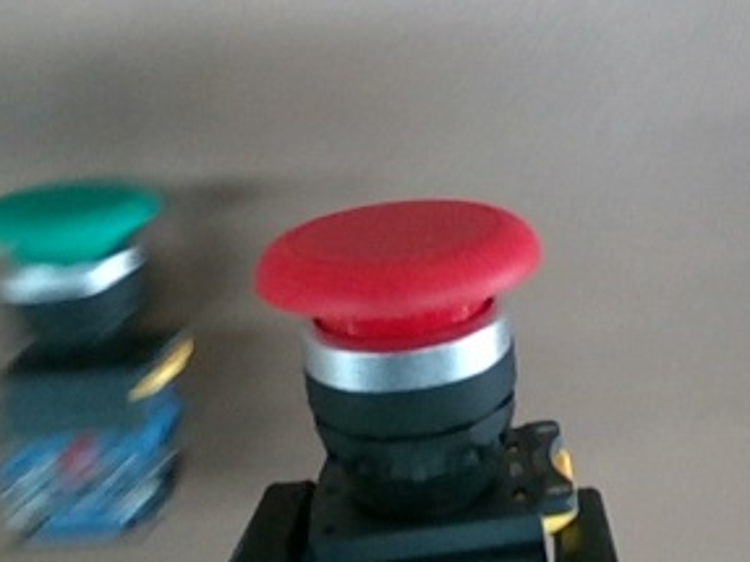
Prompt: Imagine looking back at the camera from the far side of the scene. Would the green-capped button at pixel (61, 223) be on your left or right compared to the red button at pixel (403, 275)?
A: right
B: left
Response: A: right

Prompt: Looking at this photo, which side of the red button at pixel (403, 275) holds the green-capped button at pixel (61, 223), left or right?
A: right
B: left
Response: B: left

